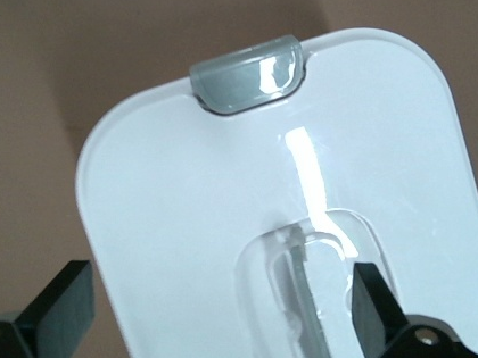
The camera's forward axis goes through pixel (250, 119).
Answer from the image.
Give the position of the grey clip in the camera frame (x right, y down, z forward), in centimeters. (-1.0, -2.0, 24.8)
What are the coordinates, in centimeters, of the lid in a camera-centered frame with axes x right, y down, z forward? (-1.2, 6.2, 26.2)
